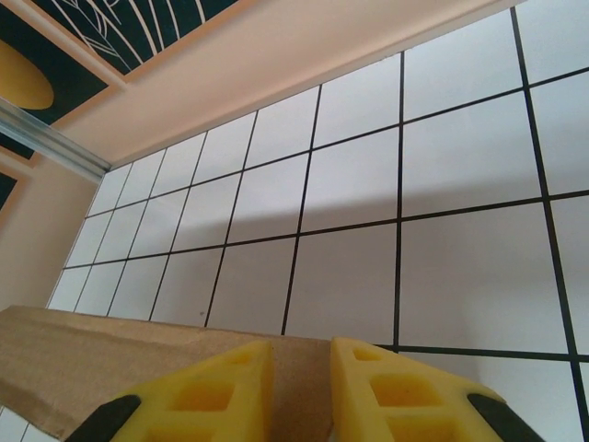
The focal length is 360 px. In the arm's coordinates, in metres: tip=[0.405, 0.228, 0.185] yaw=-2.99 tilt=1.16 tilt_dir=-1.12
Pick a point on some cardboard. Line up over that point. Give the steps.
Cardboard: at (66, 363)
Spot straight below the gripper: (467, 420)
Error right in the picture ≈ -0.133 m
Error up in the picture ≈ 0.018 m
Picture right, in the arm's axes = (cos(yaw), sin(yaw)) = (cos(-2.99), sin(-2.99)) = (-0.989, -0.151)
Picture up, in the arm's axes = (-sin(yaw), cos(yaw)) = (0.151, -0.989)
Move = error right × picture right + error up × picture up = -0.133 × (-0.989, -0.151) + 0.018 × (0.151, -0.989) = (0.134, 0.002) m
Target = tip + move = (0.405, 0.228) + (0.134, 0.002) = (0.539, 0.230) m
Length of the move = √(0.134² + 0.002²) = 0.134 m
Lined up before moving (within 0.02 m)? 0.134 ≥ 0.02, so no
